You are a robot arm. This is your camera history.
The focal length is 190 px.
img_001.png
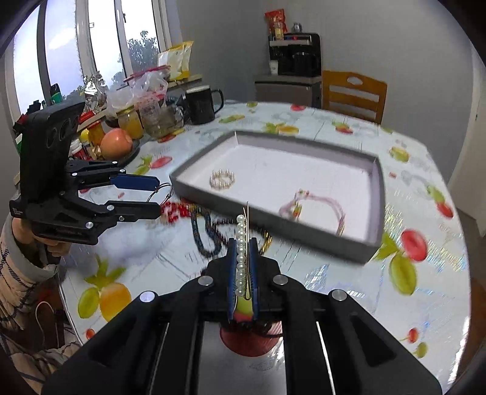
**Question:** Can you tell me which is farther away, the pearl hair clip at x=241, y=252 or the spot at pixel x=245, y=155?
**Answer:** spot at pixel x=245, y=155

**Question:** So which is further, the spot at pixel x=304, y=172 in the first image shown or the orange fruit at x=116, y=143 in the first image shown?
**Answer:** orange fruit at x=116, y=143 in the first image shown

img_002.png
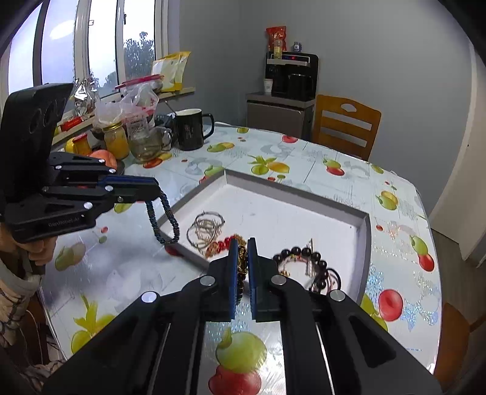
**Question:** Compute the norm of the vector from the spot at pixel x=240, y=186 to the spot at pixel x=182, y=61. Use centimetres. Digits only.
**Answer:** 98.3

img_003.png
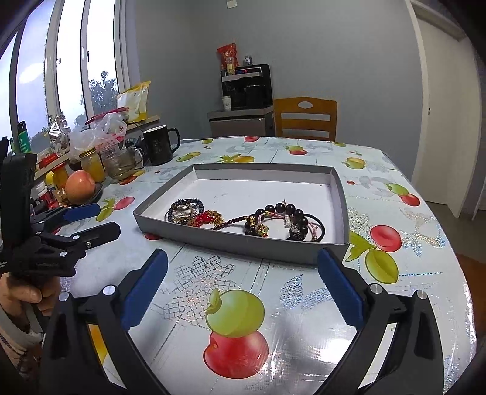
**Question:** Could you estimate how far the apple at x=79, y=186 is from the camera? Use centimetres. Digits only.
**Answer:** 33.3

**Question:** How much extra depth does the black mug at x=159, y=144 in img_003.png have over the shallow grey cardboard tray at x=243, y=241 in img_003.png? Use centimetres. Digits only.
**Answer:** 32.8

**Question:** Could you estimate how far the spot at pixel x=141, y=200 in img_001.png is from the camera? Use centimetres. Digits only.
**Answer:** 29.6

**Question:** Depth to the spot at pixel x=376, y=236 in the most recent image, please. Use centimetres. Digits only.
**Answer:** 19.9

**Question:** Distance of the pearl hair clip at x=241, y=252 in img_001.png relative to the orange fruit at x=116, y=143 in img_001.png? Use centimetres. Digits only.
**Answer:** 44.6

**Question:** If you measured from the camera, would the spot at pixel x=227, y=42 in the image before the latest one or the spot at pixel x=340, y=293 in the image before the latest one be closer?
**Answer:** spot at pixel x=340, y=293 in the image before the latest one

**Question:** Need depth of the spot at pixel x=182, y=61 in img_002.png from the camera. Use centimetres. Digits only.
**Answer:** 85.2

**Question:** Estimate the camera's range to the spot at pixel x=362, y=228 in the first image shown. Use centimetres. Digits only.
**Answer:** 19.4

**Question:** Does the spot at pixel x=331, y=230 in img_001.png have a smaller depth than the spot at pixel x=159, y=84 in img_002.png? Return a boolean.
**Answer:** true

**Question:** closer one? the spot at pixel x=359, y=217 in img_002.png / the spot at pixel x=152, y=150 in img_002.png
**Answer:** spot at pixel x=359, y=217 in img_002.png

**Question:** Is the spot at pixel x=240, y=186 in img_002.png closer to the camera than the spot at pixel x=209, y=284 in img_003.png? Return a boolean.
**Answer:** false

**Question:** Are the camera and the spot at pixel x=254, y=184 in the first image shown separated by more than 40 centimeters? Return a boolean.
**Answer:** false

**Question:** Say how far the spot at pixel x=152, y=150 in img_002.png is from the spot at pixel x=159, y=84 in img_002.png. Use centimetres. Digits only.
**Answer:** 68.2

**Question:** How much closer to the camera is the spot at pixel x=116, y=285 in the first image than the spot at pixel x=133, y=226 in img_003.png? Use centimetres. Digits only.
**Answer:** 10.8

